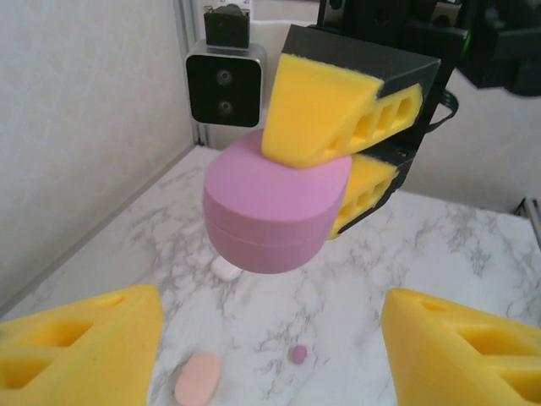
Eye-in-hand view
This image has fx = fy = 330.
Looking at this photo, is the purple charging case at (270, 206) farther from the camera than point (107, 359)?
yes
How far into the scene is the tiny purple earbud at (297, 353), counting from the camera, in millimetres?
The depth is 393 millimetres.
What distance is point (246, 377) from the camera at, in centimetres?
I'd say 38.2 centimetres.
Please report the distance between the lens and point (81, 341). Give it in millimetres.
Point (81, 341) sits about 62 millimetres away.
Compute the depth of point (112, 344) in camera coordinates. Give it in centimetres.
It's 6.6 centimetres away.
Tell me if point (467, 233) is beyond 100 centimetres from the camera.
no
